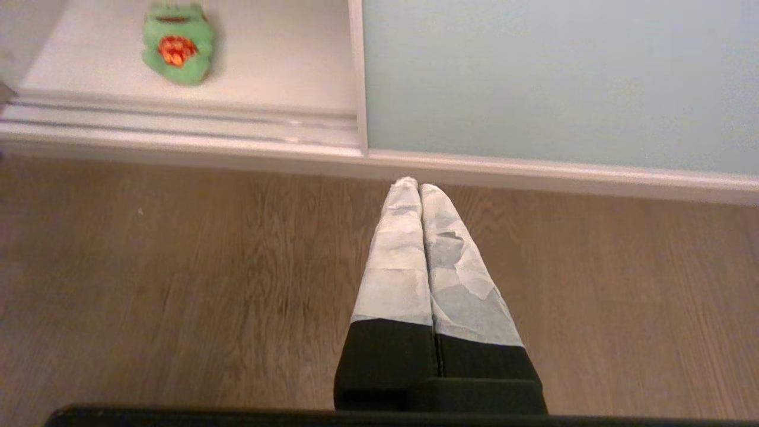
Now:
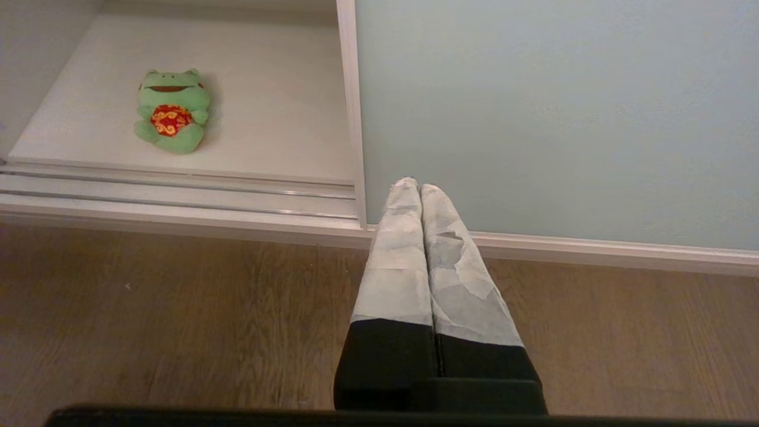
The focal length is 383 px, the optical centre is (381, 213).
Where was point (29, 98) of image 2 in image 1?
[35, 31]
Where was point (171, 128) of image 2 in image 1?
[177, 58]
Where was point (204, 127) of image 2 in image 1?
[209, 59]
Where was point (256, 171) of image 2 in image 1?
[260, 101]
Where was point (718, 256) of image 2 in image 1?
[703, 182]
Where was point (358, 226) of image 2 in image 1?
[360, 153]
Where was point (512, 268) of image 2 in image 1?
[506, 197]
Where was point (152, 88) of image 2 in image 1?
[157, 18]
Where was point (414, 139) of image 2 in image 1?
[412, 45]
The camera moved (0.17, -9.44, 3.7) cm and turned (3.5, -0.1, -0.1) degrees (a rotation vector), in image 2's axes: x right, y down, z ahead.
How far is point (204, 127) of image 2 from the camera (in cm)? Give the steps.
Match in image 1: (209, 59)
Lens distortion: small
Corrected for the turn = (209, 59) rotated by (-3.5, 0.1, 0.1) degrees = (214, 85)
Disparity in y = 85 − 127 = -42 px
Pixels from centre = 85 − 213 = -128 px
Depth = (focal length × move down − pixels from centre × move ahead) / disparity = (383 × (-9.44) − (-128) × 3.7) / (-42) = (-3615.52 − (-473.6)) / (-42) = -3141.92 / (-42) = 74.8 cm
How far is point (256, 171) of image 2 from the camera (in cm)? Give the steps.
Match in image 1: (260, 101)
Lens distortion: small
Corrected for the turn = (260, 101) rotated by (-3.5, 0.1, 0.1) degrees = (263, 126)
Disparity in y = 126 − 171 = -45 px
Pixels from centre = 126 − 213 = -87 px
Depth = (focal length × move down − pixels from centre × move ahead) / disparity = (383 × (-9.44) − (-87) × 3.7) / (-45) = (-3615.52 − (-321.9)) / (-45) = -3293.62 / (-45) = 73.2 cm
